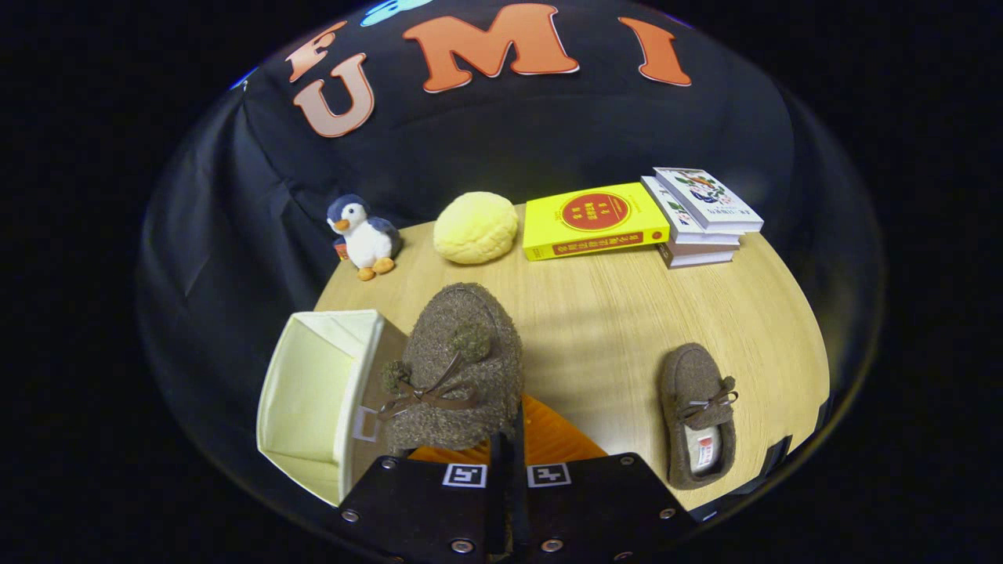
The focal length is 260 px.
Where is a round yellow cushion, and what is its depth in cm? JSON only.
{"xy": [476, 228], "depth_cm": 43.7}
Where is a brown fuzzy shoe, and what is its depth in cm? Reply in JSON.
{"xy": [458, 369], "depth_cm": 11.6}
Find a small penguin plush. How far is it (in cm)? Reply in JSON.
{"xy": [363, 234], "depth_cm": 50.5}
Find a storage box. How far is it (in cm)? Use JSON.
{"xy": [313, 392], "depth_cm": 28.1}
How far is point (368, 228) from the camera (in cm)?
50.6
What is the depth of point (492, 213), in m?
0.442
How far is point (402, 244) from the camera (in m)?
0.624
